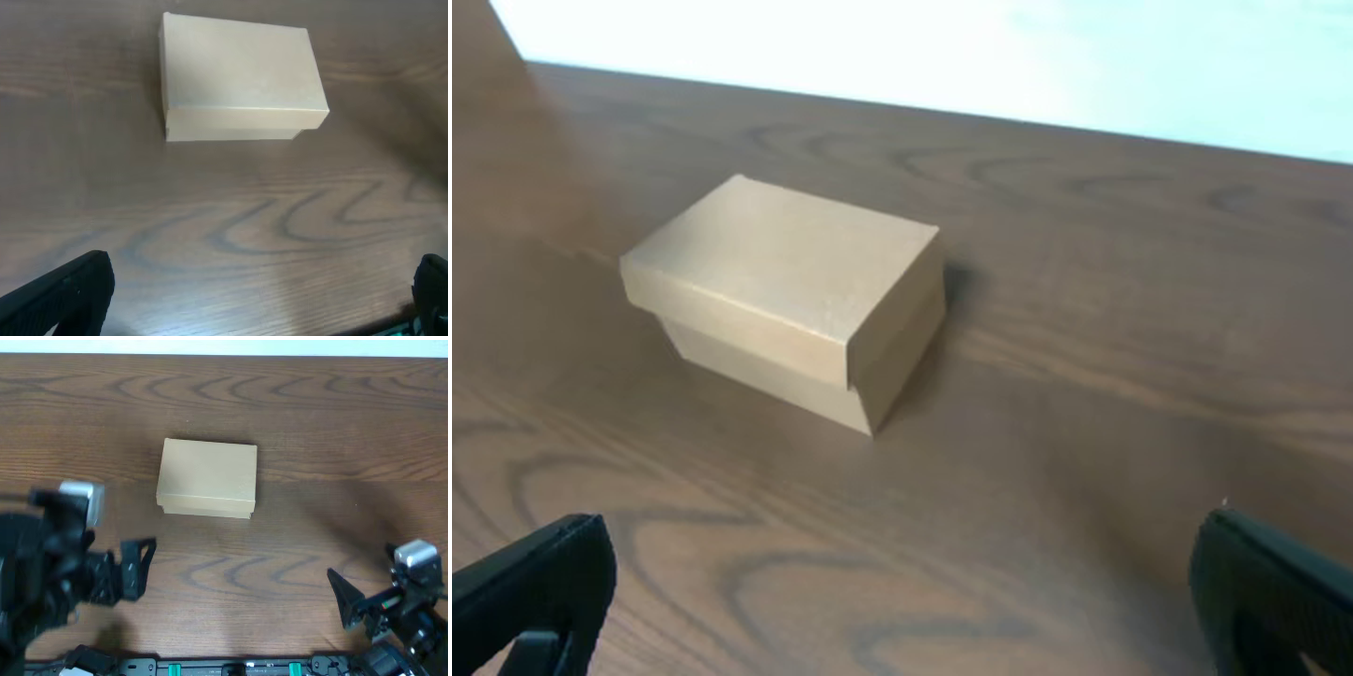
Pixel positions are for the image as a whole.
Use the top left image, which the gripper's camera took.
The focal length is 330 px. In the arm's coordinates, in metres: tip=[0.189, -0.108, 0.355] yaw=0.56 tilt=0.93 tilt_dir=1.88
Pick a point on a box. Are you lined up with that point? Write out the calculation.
Box: at (239, 77)
Going straight down, the gripper lands at: (168, 296)
Gap right in the picture: about 0.050 m
Gap up in the picture: about 0.260 m
Picture right, in the arm's axes = (cos(yaw), sin(yaw)) = (cos(0.56), sin(0.56)) = (0.847, 0.531)
Picture up, in the arm's axes = (-sin(yaw), cos(yaw)) = (-0.531, 0.847)
Move = gap right * picture right + gap up * picture up = 0.050 * (0.847, 0.531) + 0.260 * (-0.531, 0.847) = (-0.096, 0.247) m
Target = tip + move = (0.189, -0.108) + (-0.096, 0.247) = (0.093, 0.139) m
Distance to move = sqrt((-0.096)^2 + 0.247^2) = 0.265 m
Lined up (within 0.02 m)? 0.265 >= 0.02, so no
